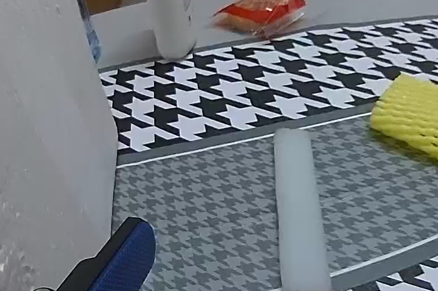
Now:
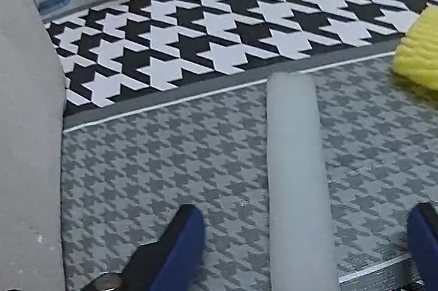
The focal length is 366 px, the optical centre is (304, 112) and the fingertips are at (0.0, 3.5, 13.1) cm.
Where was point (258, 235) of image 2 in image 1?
[269, 244]
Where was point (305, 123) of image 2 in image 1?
[303, 166]
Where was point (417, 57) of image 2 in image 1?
[388, 116]
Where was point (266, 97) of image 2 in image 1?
[273, 147]
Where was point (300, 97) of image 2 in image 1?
[299, 147]
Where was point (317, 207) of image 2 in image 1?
[312, 224]
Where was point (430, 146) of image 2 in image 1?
[398, 182]
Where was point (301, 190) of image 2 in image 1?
[301, 212]
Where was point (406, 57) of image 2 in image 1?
[379, 116]
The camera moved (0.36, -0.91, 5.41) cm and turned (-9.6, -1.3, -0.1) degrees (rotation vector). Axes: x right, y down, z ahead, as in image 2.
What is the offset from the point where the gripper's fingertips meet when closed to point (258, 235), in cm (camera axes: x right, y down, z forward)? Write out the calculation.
In image 1: (269, 244)
Lens distortion: small
Without the rotation = (269, 244) rotated by (9.6, 1.3, 0.1) degrees = (279, 178)
Shift in y = 178 − 235 = -57 px
Pixels from centre = 178 − 112 = 66 px
Depth = (focal length × move down − pixels from centre × move ahead) / shift = (366 × (-0.91) − 66 × 5.41) / (-57) = (-333.06 − 357.06) / (-57) = -690.12 / (-57) = 12.1 cm
Right of the camera ≈ -1.6 cm
Down from the camera ≈ 4.2 cm
Offset = (right, down, depth) − fingertips = (-1.6, 4.2, 12.1) − (0.0, 3.5, 13.1) = (-1.6, 0.7, -1.0) cm
Between the fingers? yes
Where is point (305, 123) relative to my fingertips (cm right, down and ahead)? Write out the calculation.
In image 1: (303, 166)
Lens distortion: small
Without the rotation = (303, 166) rotated by (9.6, 1.3, 0.1) degrees = (311, 104)
Shift in y = 104 − 123 = -19 px
Pixels from centre = 104 − 112 = -8 px
Depth = (focal length × move down − pixels from centre × move ahead) / shift = (366 × (-0.91) − (-8) × 5.41) / (-19) = (-333.06 − (-43.28)) / (-19) = -289.78 / (-19) = 15.3 cm
Right of the camera = (x − centre x) × depth / focal length = (305 − 304) × 15.3 / 366 = 0.0 cm
Down from the camera = (y − centre y) × depth / focal length = (123 − 112) × 15.3 / 366 = 0.5 cm
Offset = (right, down, depth) − fingertips = (0.0, 0.5, 15.3) − (0.0, 3.5, 13.1) = (0.0, -3.0, 2.2) cm
Between the fingers? no
